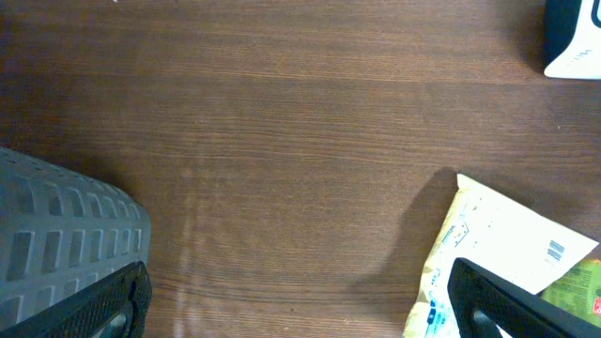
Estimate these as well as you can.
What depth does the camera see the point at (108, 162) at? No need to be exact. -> 38 centimetres
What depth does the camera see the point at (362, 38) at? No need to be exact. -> 40 centimetres
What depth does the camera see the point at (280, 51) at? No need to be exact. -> 40 centimetres
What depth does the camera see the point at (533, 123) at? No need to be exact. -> 37 centimetres
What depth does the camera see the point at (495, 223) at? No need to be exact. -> 30 centimetres
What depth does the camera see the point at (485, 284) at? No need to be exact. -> 8 centimetres
